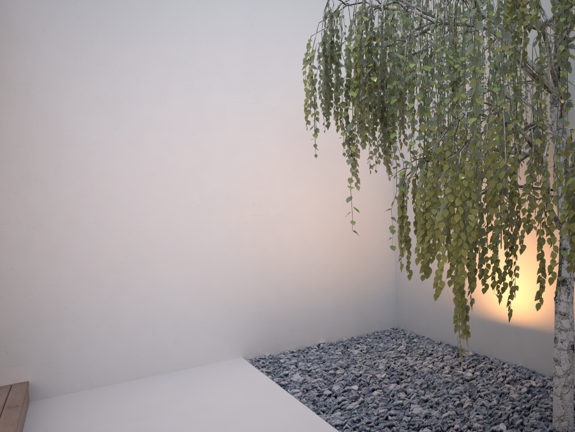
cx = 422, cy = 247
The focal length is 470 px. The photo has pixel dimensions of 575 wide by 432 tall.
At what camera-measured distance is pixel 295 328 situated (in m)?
4.02

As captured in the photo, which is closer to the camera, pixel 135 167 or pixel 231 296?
pixel 135 167

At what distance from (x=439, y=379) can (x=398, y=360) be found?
1.59 ft

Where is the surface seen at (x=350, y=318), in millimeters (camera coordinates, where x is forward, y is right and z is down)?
(4329, -632, 647)

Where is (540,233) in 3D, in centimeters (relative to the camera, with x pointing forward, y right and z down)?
(140, 36, -4)

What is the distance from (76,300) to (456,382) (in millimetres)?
2567

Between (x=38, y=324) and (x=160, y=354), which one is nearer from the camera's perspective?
(x=38, y=324)

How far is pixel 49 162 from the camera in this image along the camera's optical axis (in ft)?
9.81

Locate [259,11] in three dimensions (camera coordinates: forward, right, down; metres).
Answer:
(3.72, -1.30, -1.86)

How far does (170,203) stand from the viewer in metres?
3.41

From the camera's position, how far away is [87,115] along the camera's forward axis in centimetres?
310

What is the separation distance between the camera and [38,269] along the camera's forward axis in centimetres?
298

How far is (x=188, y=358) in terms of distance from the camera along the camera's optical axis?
11.6ft

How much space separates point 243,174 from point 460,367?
2.25m

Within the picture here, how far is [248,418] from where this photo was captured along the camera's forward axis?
2615 millimetres

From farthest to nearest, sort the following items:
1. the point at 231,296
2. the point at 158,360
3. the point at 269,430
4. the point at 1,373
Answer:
the point at 231,296 → the point at 158,360 → the point at 1,373 → the point at 269,430

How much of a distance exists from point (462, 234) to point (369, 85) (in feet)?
2.84

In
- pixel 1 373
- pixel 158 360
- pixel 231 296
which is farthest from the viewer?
pixel 231 296

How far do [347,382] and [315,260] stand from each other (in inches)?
50.7

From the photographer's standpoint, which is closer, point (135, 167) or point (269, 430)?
point (269, 430)

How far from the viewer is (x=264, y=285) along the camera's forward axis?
385cm

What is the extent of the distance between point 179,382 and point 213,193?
138 centimetres

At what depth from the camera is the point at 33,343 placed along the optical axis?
2.99m
